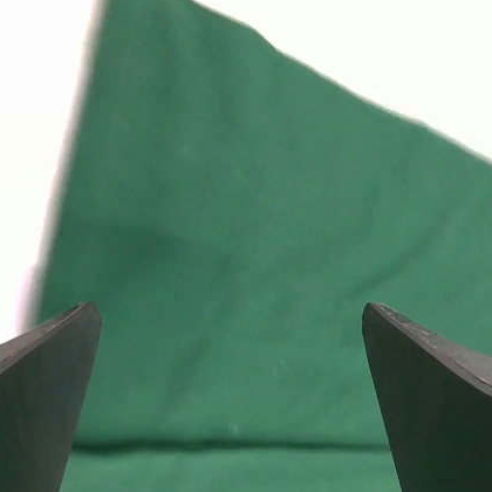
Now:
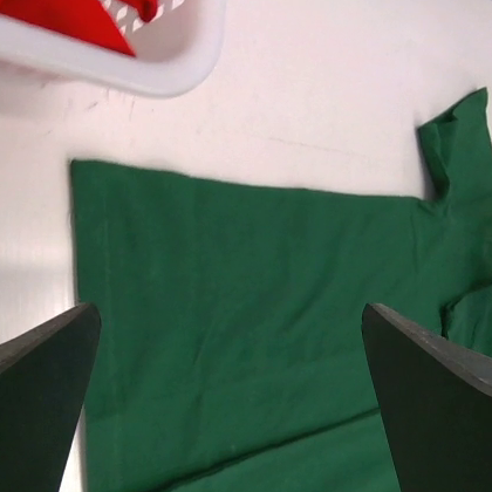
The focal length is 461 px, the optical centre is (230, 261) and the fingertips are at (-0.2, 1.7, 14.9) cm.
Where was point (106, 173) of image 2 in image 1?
out of view
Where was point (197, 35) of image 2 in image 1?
out of view
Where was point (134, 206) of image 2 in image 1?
[182, 51]
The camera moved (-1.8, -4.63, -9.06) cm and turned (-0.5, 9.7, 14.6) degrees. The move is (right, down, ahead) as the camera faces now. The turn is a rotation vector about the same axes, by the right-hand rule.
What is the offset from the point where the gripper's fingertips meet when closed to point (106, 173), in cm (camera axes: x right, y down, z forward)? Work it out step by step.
Match in image 1: out of view, so can't triangulate
Depth by eye ≈ 27.0 cm
Right of the camera = (x - centre x) * depth / focal length = (106 - 230) * 27.0 / 461 = -7.3 cm
Down from the camera = (y - centre y) * depth / focal length = (173 - 261) * 27.0 / 461 = -5.2 cm
From the fingertips = (right, down, depth) - fingertips = (-7.3, -5.2, 27.0) - (-0.2, 1.7, 14.9) = (-7.1, -6.9, 12.1) cm
Between the fingers? no
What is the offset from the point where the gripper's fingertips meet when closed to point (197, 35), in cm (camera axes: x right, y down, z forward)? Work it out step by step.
Match in image 1: out of view, so can't triangulate
Depth by eye ≈ 19.2 cm
Right of the camera = (x - centre x) * depth / focal length = (197 - 230) * 19.2 / 461 = -1.4 cm
Down from the camera = (y - centre y) * depth / focal length = (35 - 261) * 19.2 / 461 = -9.4 cm
From the fingertips = (right, down, depth) - fingertips = (-1.4, -9.4, 19.2) - (-0.2, 1.7, 14.9) = (-1.2, -11.1, 4.3) cm
Between the fingers? no
